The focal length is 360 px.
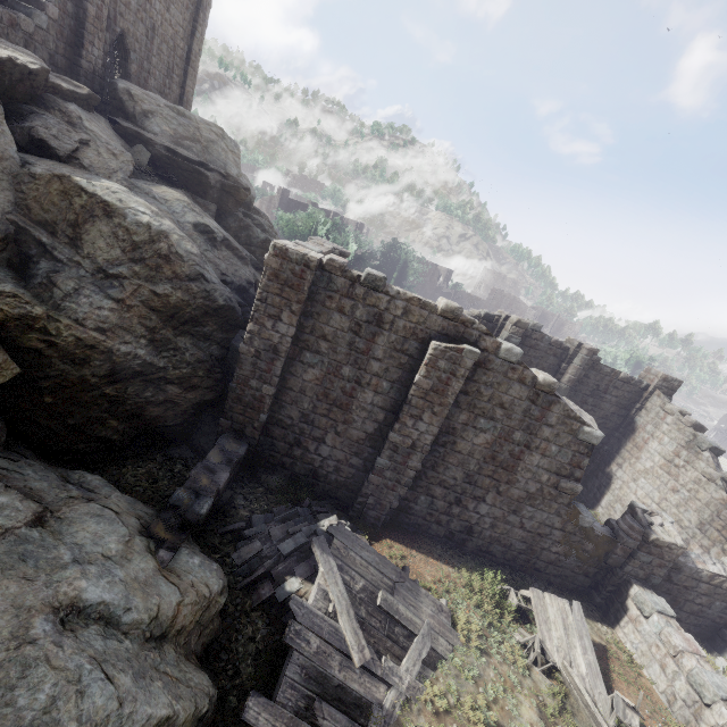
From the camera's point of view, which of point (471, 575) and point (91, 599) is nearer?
point (91, 599)

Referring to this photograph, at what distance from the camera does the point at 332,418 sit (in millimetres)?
11500

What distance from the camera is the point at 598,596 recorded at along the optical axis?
12898 mm

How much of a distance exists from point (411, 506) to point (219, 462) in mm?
6459

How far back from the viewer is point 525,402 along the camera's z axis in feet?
36.0

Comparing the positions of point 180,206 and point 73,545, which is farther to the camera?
point 180,206

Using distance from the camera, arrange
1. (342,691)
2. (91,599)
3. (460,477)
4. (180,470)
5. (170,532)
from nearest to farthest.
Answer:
1. (91,599)
2. (342,691)
3. (170,532)
4. (180,470)
5. (460,477)

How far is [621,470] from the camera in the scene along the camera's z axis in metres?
20.0

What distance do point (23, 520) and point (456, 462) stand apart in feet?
34.3

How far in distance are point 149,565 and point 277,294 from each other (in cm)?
667

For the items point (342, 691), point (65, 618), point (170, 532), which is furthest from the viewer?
point (170, 532)

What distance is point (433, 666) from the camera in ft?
27.7

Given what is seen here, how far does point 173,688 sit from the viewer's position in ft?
17.7

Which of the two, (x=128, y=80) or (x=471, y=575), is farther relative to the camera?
(x=128, y=80)

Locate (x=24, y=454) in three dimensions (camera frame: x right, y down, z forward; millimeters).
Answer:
(-7798, 2103, 8359)

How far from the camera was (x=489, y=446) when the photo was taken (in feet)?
37.8

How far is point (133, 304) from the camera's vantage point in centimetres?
938

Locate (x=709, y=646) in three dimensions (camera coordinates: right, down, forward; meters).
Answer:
(12.53, 10.27, 13.17)

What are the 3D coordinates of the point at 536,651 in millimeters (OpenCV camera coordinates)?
(4475, 7439, 9391)

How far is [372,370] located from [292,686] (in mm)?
7233

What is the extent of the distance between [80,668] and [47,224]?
9.26m

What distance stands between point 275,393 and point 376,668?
7.18 meters

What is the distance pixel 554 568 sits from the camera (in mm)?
12945
